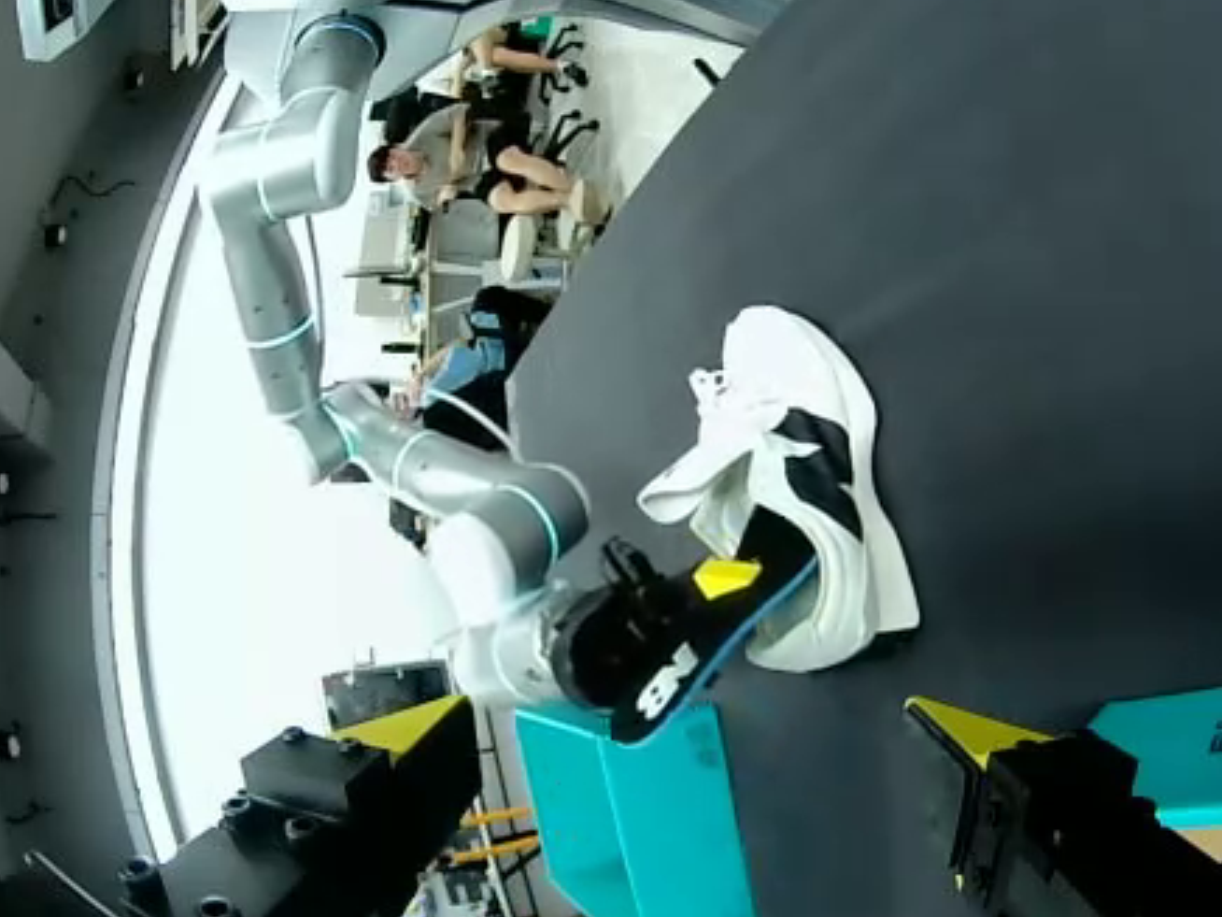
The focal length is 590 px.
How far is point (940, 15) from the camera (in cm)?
31.8
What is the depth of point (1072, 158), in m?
0.264
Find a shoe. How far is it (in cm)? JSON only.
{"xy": [786, 444], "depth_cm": 40.0}
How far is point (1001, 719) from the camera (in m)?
0.329
